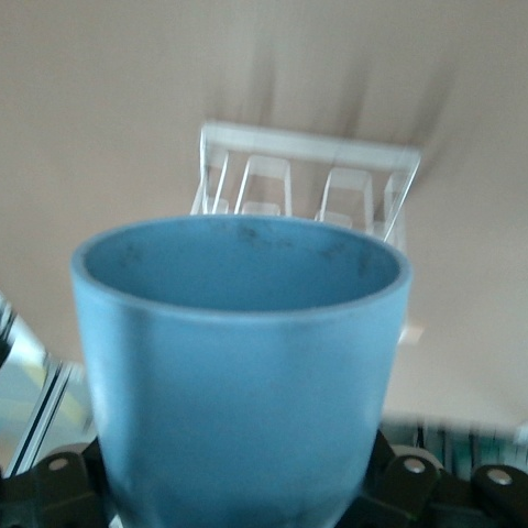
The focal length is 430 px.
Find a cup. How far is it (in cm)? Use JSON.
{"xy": [240, 334], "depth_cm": 8.2}
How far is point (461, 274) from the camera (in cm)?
58.1
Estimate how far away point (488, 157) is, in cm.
42.9
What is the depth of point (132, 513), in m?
0.106
